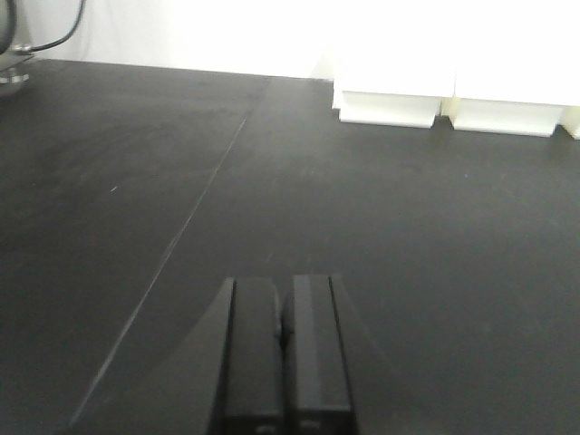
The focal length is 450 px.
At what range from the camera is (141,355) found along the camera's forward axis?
28.7 centimetres

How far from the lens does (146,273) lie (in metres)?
0.35

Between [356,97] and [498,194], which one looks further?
[356,97]

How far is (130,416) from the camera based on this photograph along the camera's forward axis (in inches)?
2.54

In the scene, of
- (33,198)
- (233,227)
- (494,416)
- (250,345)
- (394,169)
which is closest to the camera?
(250,345)

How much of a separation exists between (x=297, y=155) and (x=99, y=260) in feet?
0.87

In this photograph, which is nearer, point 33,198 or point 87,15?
point 33,198

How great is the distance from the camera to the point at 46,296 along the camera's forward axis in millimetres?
329

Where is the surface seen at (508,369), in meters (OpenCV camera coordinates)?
(0.145, 0.110, 0.285)

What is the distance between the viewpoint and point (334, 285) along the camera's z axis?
107 millimetres

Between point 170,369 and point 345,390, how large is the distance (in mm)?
30

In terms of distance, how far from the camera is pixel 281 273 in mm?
358

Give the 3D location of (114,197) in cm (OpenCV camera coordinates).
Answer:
(-16.6, 0.1, 44.9)

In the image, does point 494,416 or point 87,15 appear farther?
point 87,15

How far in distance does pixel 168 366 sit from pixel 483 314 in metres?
0.30

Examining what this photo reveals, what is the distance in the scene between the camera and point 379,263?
1.216 ft

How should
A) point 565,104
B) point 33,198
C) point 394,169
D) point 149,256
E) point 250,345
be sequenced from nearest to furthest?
point 250,345
point 149,256
point 33,198
point 394,169
point 565,104

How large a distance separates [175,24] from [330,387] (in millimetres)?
848

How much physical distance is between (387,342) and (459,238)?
0.15 meters

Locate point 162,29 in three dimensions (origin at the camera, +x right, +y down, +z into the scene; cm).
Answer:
(-21.7, -30.8, 83.2)

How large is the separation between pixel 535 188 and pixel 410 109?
19.4cm

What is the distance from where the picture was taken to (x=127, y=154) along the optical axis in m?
0.54

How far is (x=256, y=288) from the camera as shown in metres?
0.11
